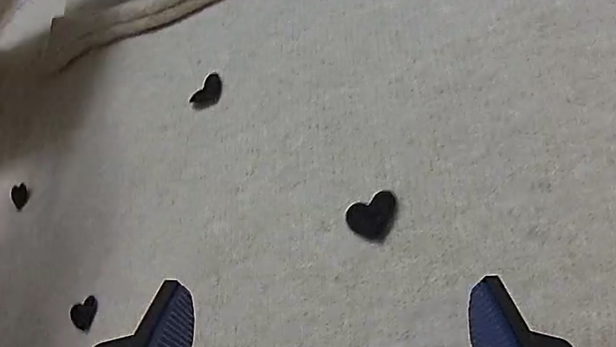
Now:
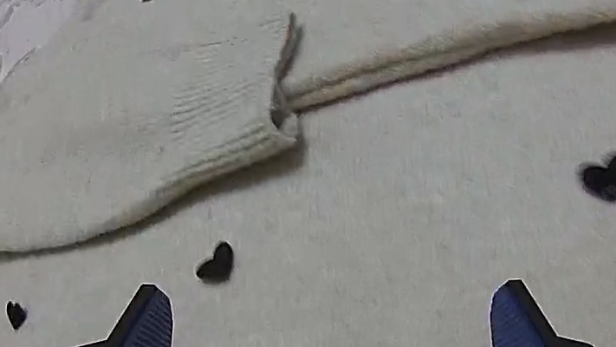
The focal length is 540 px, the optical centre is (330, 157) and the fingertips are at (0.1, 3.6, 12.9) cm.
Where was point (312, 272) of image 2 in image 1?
[290, 74]
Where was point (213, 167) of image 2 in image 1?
[199, 25]
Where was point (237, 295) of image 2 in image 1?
[226, 110]
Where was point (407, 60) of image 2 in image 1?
out of view
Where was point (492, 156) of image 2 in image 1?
out of view
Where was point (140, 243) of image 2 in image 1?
[135, 100]
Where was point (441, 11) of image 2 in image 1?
out of view
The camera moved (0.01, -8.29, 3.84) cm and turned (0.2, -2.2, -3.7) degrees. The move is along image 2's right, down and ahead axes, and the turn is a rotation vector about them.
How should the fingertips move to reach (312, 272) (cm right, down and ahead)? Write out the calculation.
Match in image 1: (290, 74)
Lens distortion: small
Without the rotation = (290, 74) rotated by (-0.2, 2.2, 3.7) degrees = (316, 74)
Parallax in y = 74 - 272 = -198 px
Pixels from centre = 74 - 157 = -83 px
Depth = (focal length * move down - pixels from centre * move ahead) / parallax = (540 * (-8.29) - (-83) * 3.84) / (-198) = (-4476.6 - (-318.72)) / (-198) = -4157.88 / (-198) = 21.0 cm
Right of the camera = (x - centre x) * depth / focal length = (312 - 330) * 21.0 / 540 = -0.7 cm
Down from the camera = (y - centre y) * depth / focal length = (272 - 157) * 21.0 / 540 = 4.5 cm
Offset = (right, down, depth) - fingertips = (-0.7, 4.5, 21.0) - (0.1, 3.6, 12.9) = (-0.8, 0.9, 8.1) cm
Between the fingers? no
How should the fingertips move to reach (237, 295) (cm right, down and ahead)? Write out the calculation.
Match in image 1: (226, 110)
Lens distortion: small
Without the rotation = (226, 110) rotated by (-0.2, 2.2, 3.7) degrees = (251, 106)
Parallax in y = 106 - 295 = -189 px
Pixels from centre = 106 - 157 = -51 px
Depth = (focal length * move down - pixels from centre * move ahead) / parallax = (540 * (-8.29) - (-51) * 3.84) / (-189) = (-4476.6 - (-195.84)) / (-189) = -4280.76 / (-189) = 22.6 cm
Right of the camera: about -4.0 cm
Down from the camera: about 5.9 cm
Offset = (right, down, depth) - fingertips = (-4.0, 5.9, 22.6) - (0.1, 3.6, 12.9) = (-4.1, 2.3, 9.7) cm
Between the fingers? no
